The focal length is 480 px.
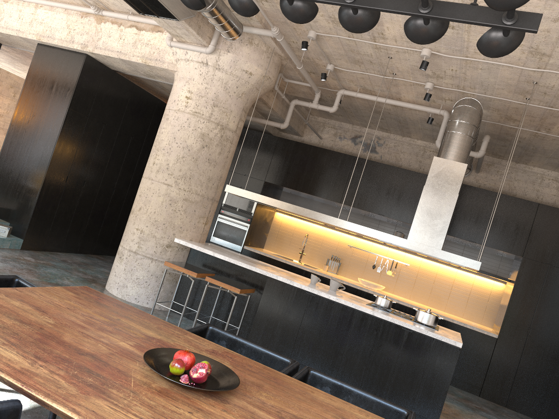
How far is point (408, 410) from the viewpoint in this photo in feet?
9.04

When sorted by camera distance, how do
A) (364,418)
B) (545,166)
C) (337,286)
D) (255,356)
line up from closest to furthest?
(364,418) → (255,356) → (337,286) → (545,166)

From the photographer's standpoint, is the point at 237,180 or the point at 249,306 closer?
the point at 249,306

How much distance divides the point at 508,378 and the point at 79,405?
23.1 feet

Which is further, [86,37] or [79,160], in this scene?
[79,160]

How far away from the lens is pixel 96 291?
10.0 ft

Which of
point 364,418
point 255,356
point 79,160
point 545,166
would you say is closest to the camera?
point 364,418

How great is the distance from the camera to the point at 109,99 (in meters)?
7.77

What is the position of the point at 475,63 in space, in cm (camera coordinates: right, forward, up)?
(209, 517, 156)

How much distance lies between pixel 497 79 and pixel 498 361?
164 inches

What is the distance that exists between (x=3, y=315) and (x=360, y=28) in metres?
2.06

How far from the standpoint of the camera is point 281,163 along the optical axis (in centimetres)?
869

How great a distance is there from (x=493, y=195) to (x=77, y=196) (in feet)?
21.4

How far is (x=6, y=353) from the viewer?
1.78 meters

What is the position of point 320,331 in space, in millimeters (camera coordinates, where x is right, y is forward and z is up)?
(451, 5296, -1335)

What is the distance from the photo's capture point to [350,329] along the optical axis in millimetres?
5196

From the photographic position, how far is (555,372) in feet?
22.6

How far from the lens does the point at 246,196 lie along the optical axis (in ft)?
19.8

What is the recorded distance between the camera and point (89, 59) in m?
7.17

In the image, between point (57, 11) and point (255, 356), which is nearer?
point (255, 356)

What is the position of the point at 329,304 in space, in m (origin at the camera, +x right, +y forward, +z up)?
(0.55, 5.30, -1.04)

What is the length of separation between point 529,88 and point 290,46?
292 centimetres

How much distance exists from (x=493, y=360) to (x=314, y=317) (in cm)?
348
